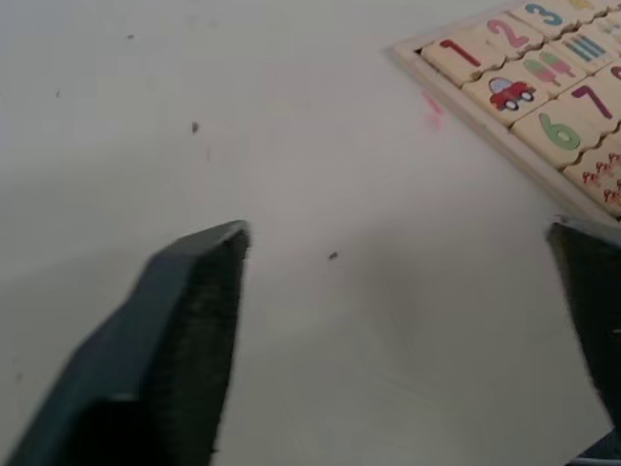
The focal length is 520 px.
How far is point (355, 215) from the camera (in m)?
0.171
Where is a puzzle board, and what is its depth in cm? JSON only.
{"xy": [608, 99], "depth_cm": 24.5}
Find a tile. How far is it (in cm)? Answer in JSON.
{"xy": [558, 135], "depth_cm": 21.9}
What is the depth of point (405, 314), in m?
0.151
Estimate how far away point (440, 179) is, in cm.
19.2
